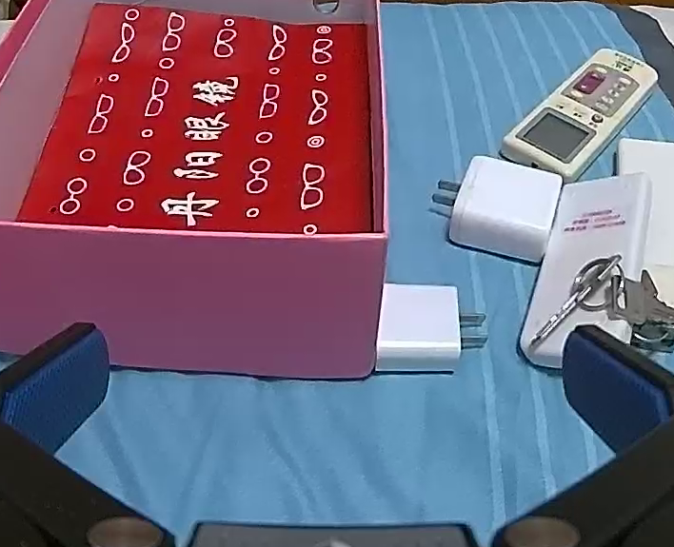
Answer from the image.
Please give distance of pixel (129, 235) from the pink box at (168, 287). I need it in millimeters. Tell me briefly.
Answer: Around 35 mm.
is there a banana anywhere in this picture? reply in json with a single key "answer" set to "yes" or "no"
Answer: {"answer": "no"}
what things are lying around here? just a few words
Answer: pink box, red cloth, chargers, remote, keys, white power bank
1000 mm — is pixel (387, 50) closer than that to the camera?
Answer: yes
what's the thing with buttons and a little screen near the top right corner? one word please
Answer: remote
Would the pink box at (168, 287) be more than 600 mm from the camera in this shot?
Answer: no
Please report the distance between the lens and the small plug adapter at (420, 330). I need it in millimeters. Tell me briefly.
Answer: Its depth is about 343 mm.
